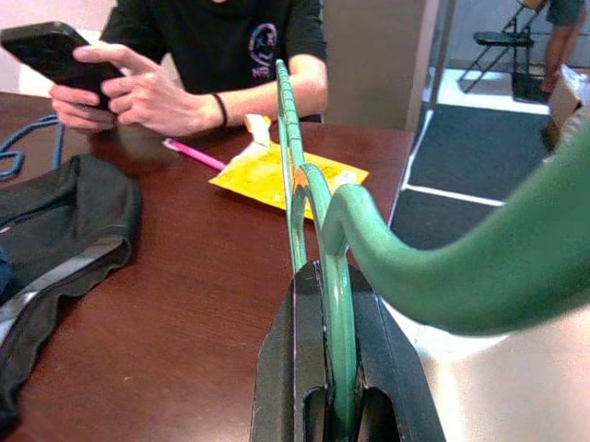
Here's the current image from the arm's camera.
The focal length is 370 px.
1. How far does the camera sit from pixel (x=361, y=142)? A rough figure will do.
I'd estimate 52 centimetres.
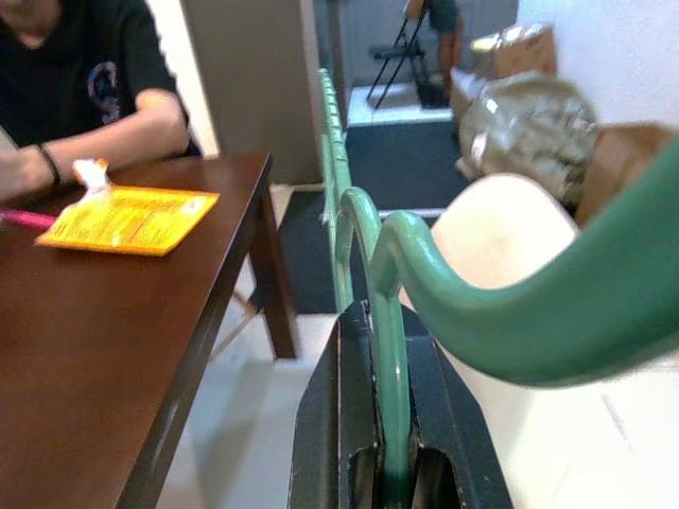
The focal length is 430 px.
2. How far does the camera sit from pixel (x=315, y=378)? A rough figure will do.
I'd estimate 7 centimetres.
